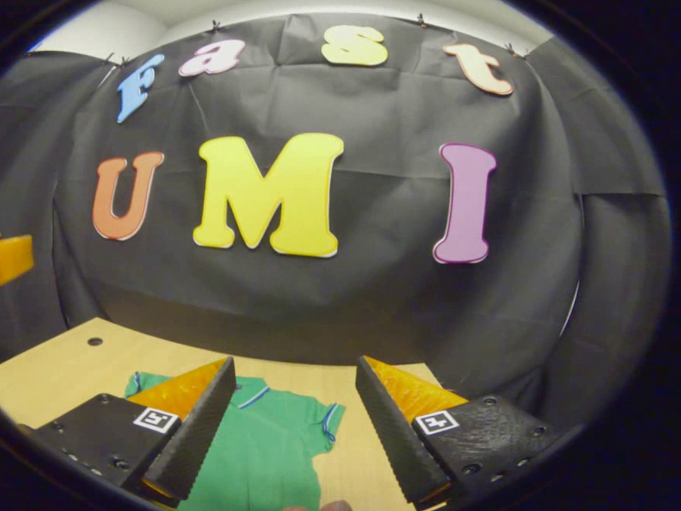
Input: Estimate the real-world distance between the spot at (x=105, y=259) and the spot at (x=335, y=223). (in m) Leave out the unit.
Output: 0.700
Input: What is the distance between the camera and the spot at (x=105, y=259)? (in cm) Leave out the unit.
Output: 49.6
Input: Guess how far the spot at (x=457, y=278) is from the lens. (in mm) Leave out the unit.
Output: 556
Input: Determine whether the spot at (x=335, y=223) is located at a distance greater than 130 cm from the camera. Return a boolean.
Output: False
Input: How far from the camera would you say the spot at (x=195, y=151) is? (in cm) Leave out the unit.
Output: 50.5
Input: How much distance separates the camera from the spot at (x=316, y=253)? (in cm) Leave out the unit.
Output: 53.1
